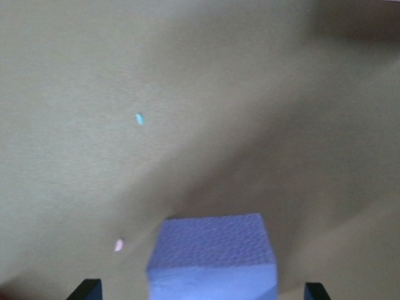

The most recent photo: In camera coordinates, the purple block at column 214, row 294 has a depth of 0.147m.
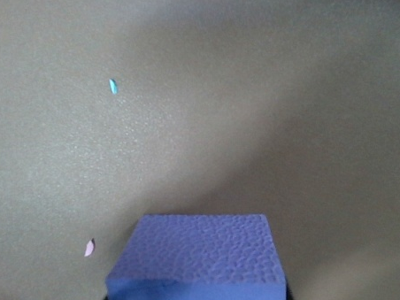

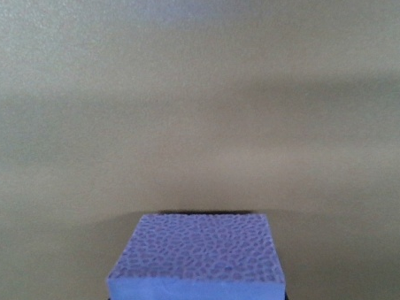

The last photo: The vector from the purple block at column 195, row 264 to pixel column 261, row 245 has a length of 0.029m.
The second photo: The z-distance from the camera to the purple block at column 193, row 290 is 0.110m.
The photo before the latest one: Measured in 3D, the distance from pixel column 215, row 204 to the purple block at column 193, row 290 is 0.058m.
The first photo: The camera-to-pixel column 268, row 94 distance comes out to 0.192m.
